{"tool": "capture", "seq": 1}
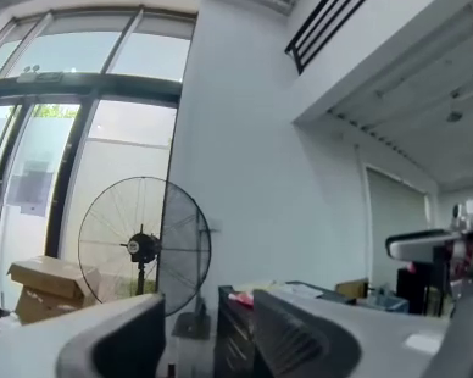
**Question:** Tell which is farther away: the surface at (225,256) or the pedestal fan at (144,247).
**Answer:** The surface at (225,256).

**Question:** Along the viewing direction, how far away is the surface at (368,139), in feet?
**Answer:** 8.2 feet.

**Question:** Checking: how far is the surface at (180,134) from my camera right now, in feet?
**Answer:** 4.7 feet.

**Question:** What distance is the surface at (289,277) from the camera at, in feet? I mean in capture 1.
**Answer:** 4.9 feet.

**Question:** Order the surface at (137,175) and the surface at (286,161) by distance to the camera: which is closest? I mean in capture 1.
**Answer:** The surface at (137,175).

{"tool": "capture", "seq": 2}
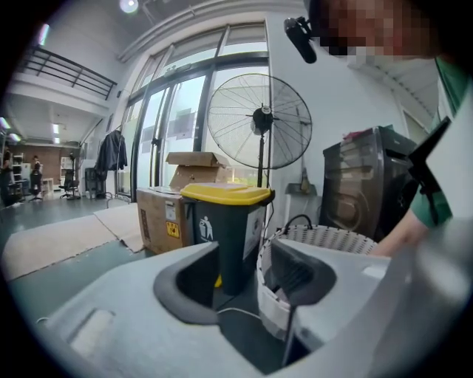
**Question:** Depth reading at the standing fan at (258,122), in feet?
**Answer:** 2.3 feet.

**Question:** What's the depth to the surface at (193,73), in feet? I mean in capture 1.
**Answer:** 5.4 feet.

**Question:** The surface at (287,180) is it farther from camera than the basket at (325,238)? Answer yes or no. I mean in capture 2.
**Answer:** Yes.

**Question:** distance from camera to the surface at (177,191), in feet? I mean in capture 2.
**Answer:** 2.3 feet.

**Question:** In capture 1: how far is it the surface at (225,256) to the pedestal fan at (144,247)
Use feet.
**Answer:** 2.2 feet.

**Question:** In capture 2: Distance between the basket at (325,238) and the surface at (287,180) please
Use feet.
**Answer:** 2.2 feet.

